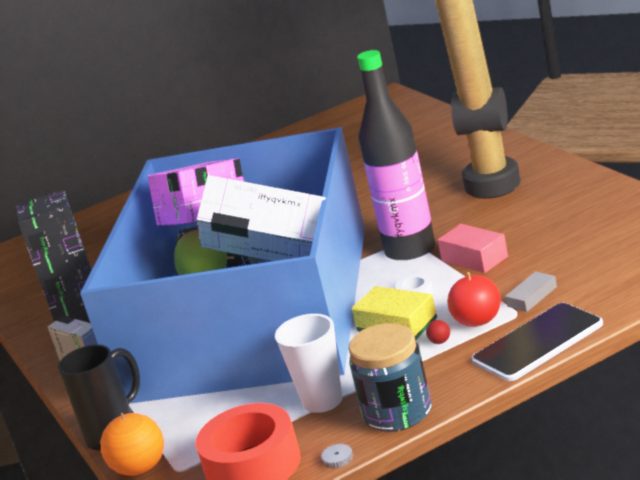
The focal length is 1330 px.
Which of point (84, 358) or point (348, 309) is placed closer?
point (84, 358)

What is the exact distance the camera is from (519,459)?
2.638m

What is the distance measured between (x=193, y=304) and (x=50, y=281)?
0.298 meters

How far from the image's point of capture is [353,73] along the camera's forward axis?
98.66 inches

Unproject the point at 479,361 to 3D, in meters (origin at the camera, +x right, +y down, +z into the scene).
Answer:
(0.194, 0.148, 1.615)

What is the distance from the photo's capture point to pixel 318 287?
1610 mm

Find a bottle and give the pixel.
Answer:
(393, 169)

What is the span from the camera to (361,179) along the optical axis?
2187 mm

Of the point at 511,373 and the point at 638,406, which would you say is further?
the point at 638,406

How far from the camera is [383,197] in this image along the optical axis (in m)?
1.859

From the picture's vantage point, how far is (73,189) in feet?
7.591

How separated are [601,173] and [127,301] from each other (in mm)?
781

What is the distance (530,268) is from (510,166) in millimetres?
265

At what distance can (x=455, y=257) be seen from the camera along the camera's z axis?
1.850 m

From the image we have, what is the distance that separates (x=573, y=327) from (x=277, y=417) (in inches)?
15.35

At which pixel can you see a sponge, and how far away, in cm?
(395, 309), 170.7 cm

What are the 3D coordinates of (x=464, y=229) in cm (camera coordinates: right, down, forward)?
(20.4, -1.5, 186.9)

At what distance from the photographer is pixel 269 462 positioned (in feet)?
4.845

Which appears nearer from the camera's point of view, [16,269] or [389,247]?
[389,247]
